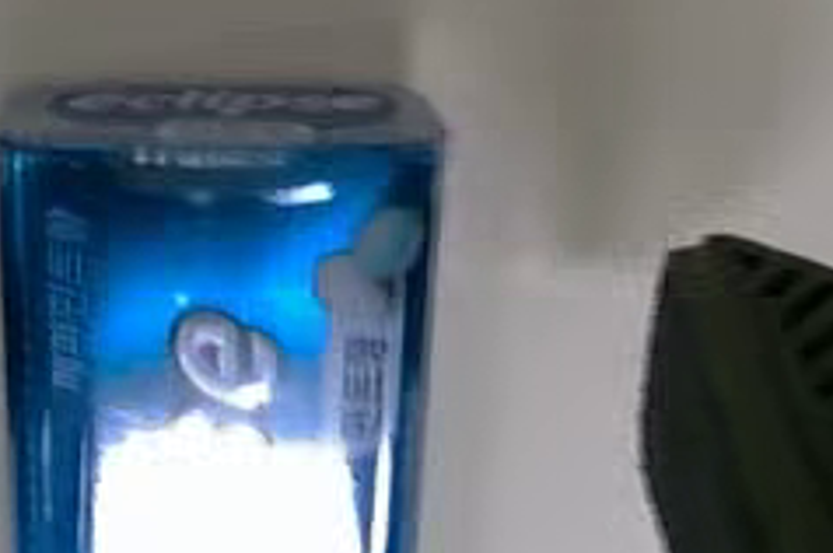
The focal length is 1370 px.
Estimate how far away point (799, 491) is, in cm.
8.9
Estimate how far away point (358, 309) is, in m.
0.115
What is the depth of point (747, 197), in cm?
14.3
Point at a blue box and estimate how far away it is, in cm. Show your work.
Pixel: (71, 397)
Edge pixels: (12, 481), (418, 481)
Span in pixels = 418 − 12 = 406 px
Physical span ≈ 3.5 cm
Distance from the camera = focal length × physical span / span in pixels = 1370 × 3.5 / 406 = 11.8 cm
